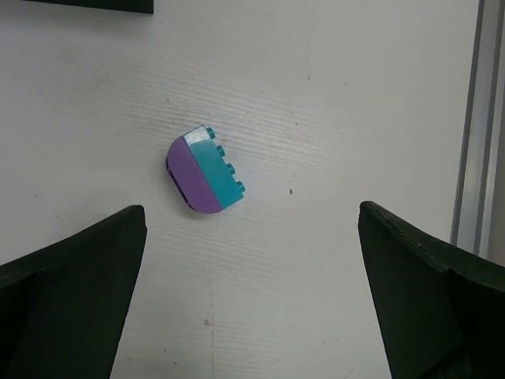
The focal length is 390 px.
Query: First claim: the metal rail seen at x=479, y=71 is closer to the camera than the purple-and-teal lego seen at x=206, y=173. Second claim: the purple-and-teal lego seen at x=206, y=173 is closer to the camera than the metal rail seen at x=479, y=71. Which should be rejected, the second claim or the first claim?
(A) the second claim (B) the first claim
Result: (B)
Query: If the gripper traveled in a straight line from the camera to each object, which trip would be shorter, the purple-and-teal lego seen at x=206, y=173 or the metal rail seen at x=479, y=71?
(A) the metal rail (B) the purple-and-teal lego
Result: (B)
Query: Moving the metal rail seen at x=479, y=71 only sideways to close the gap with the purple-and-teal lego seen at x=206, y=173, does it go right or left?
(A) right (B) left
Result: (B)
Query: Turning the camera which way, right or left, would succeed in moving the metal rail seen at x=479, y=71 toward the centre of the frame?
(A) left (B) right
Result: (B)
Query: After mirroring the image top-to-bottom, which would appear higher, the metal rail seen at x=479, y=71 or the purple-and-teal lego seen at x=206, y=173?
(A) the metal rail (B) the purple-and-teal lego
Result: (B)
